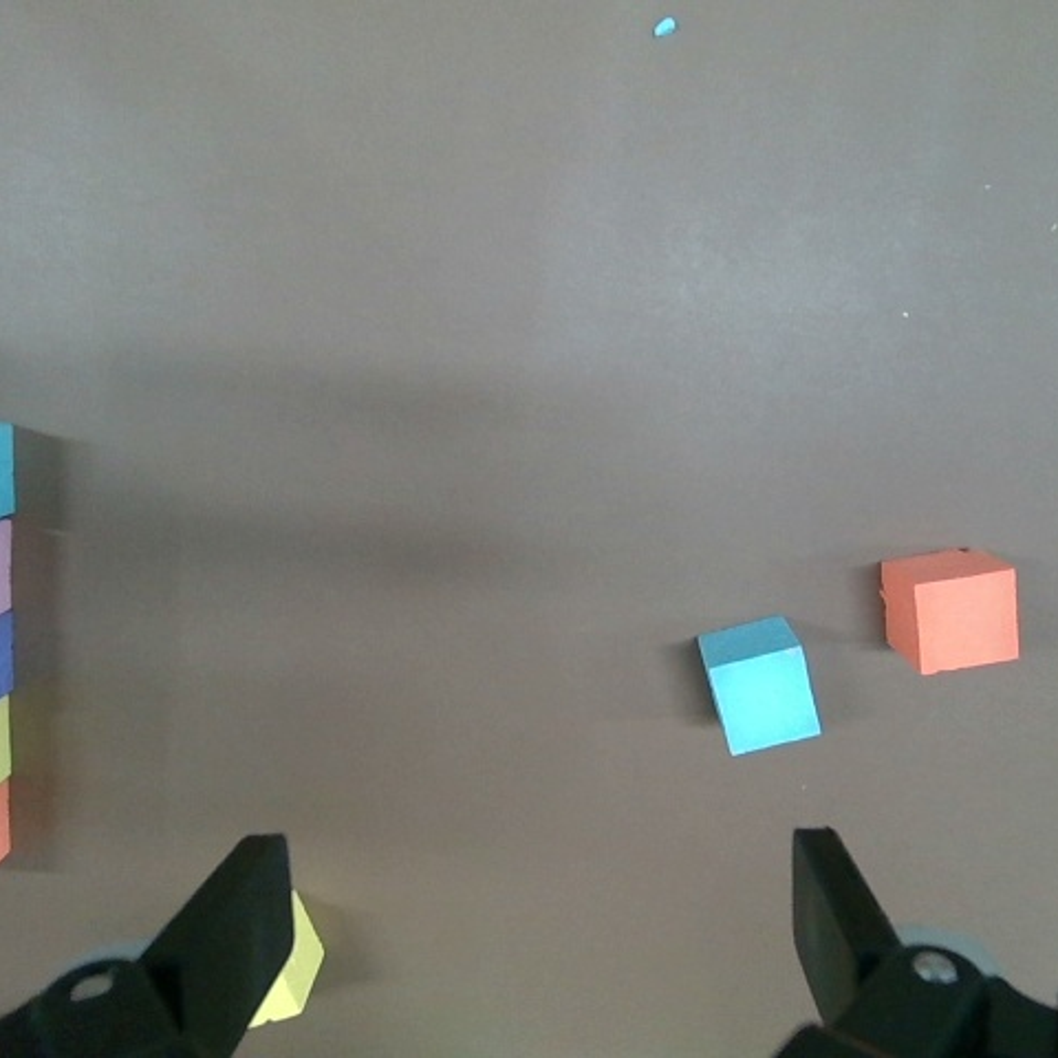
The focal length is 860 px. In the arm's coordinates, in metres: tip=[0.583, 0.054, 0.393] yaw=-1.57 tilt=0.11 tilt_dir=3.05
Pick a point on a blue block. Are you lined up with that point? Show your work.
Blue block: pixel (759, 677)
Where the gripper would land: (582, 489)
Gap right in the image ≈ 0.107 m
Gap up in the image ≈ -0.109 m
Image right, in the arm's axes = (cos(yaw), sin(yaw)) = (cos(-1.57), sin(-1.57)) = (0.001, -1.000)
Image up, in the arm's axes = (-sin(yaw), cos(yaw)) = (1.000, 0.001)
Move = gap right · image right + gap up · image up = 0.107 · (0.001, -1.000) + (-0.109) · (1.000, 0.001) = (-0.109, -0.107) m
Target = tip + move = (0.583, 0.054) + (-0.109, -0.107) = (0.474, -0.053) m
Length of the move = √((-0.109)² + (-0.107)²) = 0.153 m
Lined up (within 0.02 m)? 0.153 ≥ 0.02, so no
